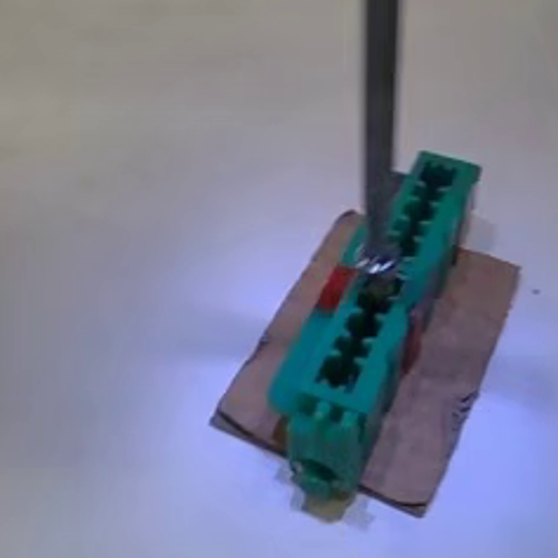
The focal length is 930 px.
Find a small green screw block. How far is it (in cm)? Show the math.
Location: (354, 349)
Edges: (321, 298), (417, 342)
Span in the image = sqrt((417 - 321)**2 + (342 - 298)**2) = 106 px
Actual span ~ 1.2 cm
Depth = focal length * actual span / span in the image = 930 * 1.2 / 106 = 10.5 cm
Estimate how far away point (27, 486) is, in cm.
10.7
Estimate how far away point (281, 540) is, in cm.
10.3
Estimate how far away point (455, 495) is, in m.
0.105
